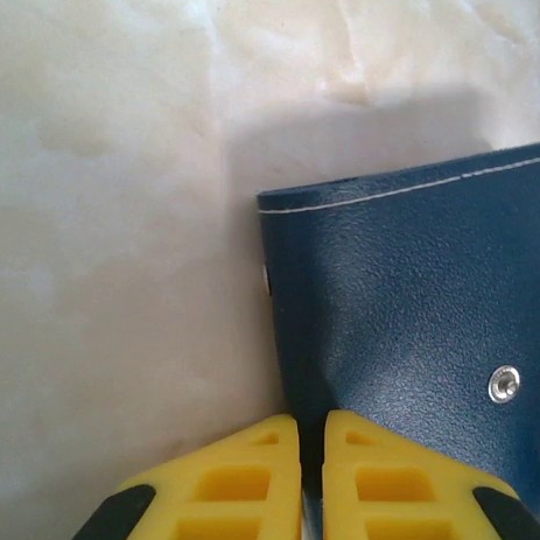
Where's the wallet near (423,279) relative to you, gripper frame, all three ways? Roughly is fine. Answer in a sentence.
From the current fingertip position, the wallet is reached by moving 2 cm to the right, 3 cm up and 1 cm forward.
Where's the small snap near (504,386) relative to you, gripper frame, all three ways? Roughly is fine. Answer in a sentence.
From the current fingertip position, the small snap near (504,386) is reached by moving 4 cm to the right, 0 cm up and 1 cm forward.
